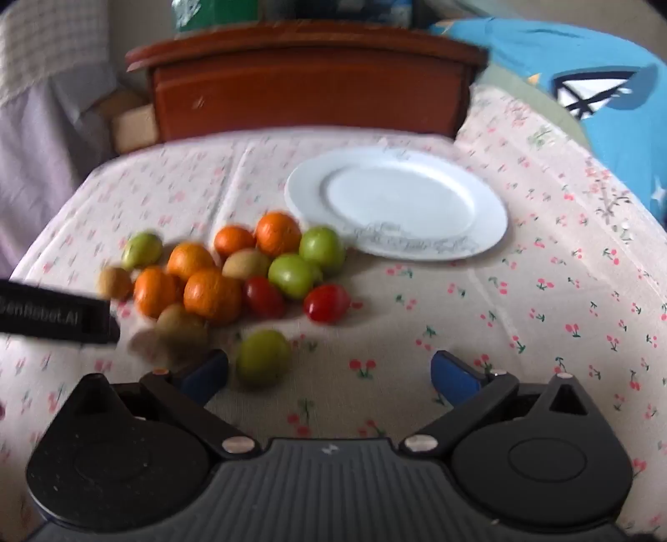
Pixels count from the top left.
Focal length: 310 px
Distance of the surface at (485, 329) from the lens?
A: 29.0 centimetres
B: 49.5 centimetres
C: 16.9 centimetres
C

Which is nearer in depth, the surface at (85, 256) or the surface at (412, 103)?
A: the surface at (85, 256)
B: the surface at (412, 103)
A

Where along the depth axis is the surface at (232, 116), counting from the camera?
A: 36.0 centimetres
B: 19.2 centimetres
A

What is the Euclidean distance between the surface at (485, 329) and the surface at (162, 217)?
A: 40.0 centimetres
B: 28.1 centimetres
B

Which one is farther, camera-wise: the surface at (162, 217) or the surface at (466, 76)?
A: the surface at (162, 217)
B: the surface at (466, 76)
B

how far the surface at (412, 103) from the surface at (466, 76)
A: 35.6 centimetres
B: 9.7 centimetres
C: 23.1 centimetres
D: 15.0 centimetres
B

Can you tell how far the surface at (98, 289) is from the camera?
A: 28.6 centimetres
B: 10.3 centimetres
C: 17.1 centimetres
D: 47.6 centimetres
C

